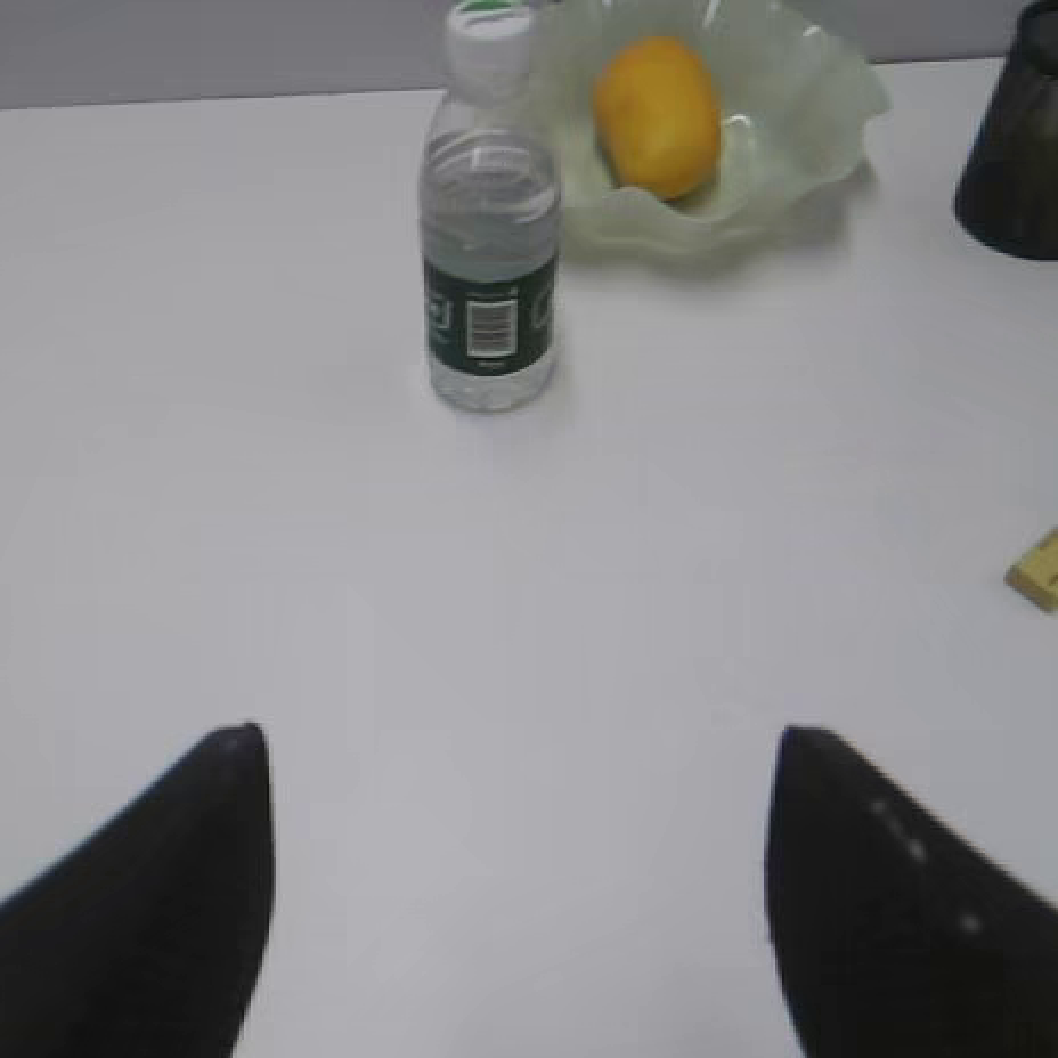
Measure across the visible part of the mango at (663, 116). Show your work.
Physical size ≈ 6.3 cm
Endpoints: (601, 138), (716, 99)
Size in pixels = √((716 - 601)² + (138 - 99)²) = 121 px
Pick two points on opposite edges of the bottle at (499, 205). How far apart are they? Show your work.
Physical size ≈ 5.6 cm
Endpoints: (420, 205), (559, 205)
Size in pixels = 559 - 420 = 139 px
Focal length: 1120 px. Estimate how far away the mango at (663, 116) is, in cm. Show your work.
Distance = focal length · physical size / size in pixels = 1120 · 6.3 / 121 = 58.3 cm
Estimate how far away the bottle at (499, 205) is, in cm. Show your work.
Distance = focal length · physical size / size in pixels = 1120 · 5.6 / 139 = 45.1 cm
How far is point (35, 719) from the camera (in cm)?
41.4
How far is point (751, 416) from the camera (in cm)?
50.8
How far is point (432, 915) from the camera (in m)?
0.37
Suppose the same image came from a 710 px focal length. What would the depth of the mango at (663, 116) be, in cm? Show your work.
Distance = focal length · physical size / size in pixels = 710 · 6.3 / 121 = 37.0 cm
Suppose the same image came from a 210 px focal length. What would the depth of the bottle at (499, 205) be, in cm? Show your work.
Distance = focal length · physical size / size in pixels = 210 · 5.6 / 139 = 8.5 cm
